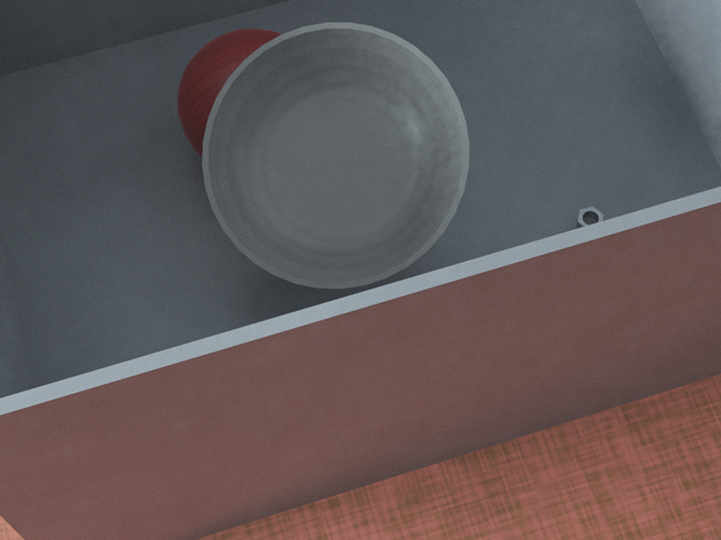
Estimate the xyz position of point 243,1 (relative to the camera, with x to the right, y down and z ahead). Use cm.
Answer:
(-6.8, -15.7, 74.1)

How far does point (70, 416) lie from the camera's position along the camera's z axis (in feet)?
1.426

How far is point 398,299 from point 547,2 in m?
0.373

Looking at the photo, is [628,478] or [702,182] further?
[702,182]

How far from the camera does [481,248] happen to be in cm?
68.3

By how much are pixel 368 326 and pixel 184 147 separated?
296 mm

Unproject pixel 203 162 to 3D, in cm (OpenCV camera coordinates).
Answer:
(-7.6, -5.2, 61.7)

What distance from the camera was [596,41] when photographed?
0.741 meters

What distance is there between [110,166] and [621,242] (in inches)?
13.62

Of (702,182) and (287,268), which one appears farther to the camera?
(702,182)

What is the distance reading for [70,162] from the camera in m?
0.707

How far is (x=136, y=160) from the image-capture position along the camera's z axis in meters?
0.707

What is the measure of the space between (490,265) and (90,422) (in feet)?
0.493

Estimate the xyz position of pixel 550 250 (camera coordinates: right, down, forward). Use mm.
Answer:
(66, -7, 441)

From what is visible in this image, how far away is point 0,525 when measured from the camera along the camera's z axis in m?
0.622

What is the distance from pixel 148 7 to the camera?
0.720 metres

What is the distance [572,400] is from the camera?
613 mm

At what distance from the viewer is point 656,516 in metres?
0.623

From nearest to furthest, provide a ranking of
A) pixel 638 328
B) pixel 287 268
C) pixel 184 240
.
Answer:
pixel 638 328 < pixel 287 268 < pixel 184 240

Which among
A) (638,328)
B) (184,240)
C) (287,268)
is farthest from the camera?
(184,240)

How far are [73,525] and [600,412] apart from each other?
0.269 m

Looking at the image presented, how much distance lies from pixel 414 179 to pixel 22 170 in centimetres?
22.7

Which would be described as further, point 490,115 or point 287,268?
point 490,115
